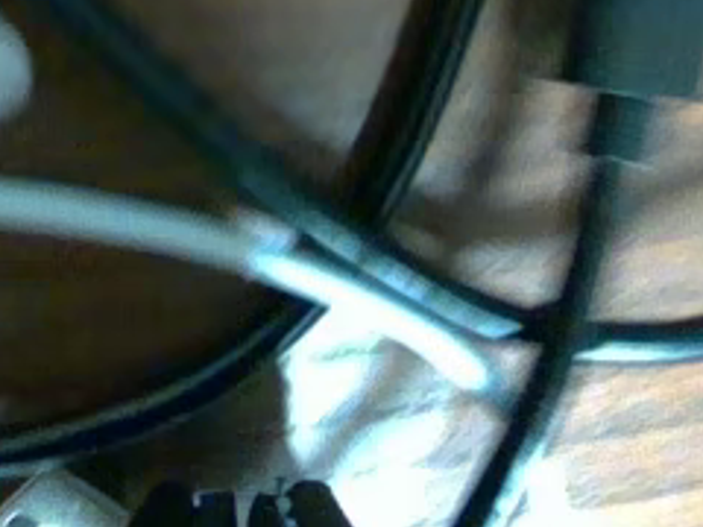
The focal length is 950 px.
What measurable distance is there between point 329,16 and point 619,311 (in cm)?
4.9

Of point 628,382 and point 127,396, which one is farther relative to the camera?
point 628,382

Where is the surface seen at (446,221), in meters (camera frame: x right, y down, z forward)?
(0.009, -0.004, 0.096)

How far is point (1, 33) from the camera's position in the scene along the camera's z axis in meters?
0.073

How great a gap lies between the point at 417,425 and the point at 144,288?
0.035 meters

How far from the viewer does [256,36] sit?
80mm

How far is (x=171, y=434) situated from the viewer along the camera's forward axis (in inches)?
3.79

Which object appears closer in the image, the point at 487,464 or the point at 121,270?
the point at 121,270

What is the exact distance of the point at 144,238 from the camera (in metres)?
0.085

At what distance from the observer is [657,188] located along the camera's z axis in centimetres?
10.2

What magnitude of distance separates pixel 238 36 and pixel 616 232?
0.151ft

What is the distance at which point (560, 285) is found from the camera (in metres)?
0.104

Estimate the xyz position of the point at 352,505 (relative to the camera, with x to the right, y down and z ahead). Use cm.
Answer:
(0.0, 2.7, 10.8)

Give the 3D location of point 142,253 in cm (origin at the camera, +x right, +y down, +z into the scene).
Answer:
(-1.9, -0.1, 8.6)

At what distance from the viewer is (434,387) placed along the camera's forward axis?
10.4 centimetres

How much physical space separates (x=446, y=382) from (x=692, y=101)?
1.47 inches

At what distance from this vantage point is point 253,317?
93 millimetres

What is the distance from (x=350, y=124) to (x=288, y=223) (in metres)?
0.011

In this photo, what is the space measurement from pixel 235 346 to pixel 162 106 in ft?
0.085

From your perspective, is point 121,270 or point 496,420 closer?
point 121,270

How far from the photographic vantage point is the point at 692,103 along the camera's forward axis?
0.099 meters
